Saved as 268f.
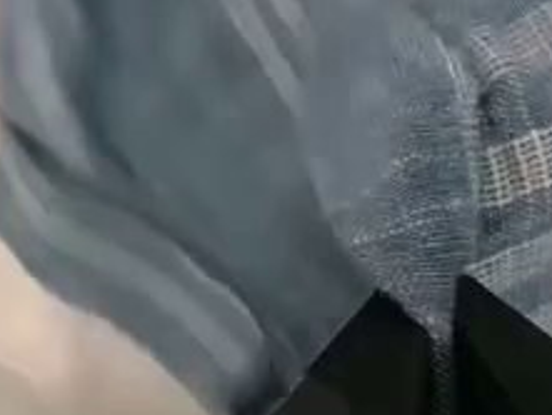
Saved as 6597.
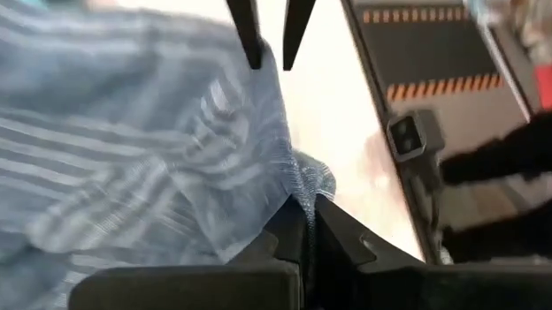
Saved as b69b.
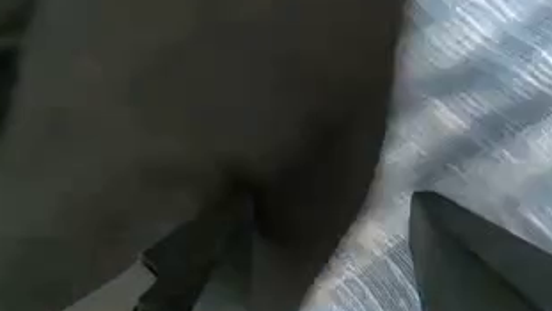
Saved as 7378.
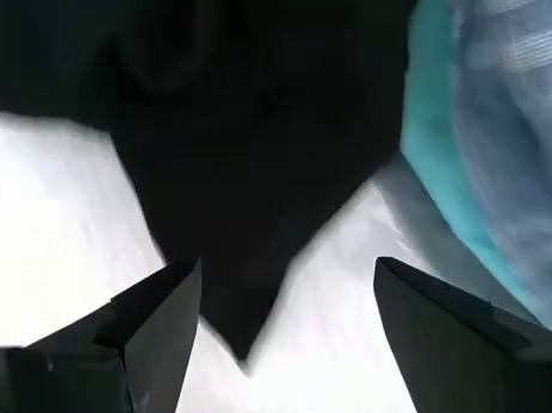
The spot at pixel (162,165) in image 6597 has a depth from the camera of twenty-three centimetres.
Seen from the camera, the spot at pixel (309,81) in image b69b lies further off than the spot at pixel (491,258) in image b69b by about five centimetres.
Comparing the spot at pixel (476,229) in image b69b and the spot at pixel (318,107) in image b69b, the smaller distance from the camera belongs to the spot at pixel (476,229) in image b69b.
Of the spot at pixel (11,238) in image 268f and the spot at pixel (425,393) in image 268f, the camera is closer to the spot at pixel (425,393) in image 268f.
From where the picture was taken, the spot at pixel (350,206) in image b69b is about thirteen centimetres away.
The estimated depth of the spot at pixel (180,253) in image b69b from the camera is eight centimetres.
